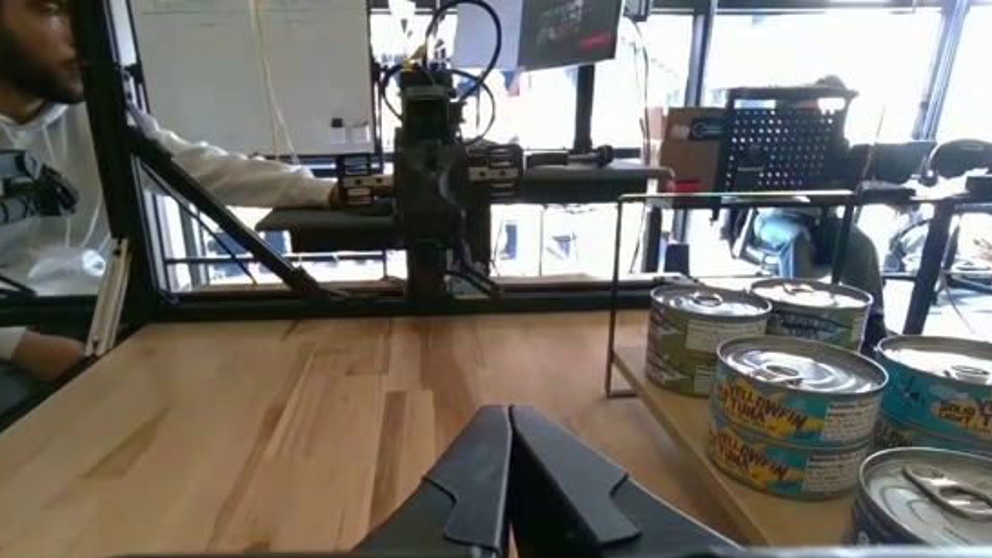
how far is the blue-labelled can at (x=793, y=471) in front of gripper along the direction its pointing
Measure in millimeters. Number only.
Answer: 168
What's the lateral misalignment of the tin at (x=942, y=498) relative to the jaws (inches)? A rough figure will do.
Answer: right by 7
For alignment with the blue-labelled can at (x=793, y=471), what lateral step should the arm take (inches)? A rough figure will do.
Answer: right by 7
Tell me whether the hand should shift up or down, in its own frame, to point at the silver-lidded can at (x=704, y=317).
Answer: down
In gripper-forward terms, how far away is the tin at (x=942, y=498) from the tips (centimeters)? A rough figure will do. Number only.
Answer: 8
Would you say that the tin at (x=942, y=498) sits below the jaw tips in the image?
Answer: yes
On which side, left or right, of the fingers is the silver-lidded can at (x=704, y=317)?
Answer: right
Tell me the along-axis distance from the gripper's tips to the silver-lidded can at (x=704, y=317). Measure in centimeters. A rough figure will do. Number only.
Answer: 30
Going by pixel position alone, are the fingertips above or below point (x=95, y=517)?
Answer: above
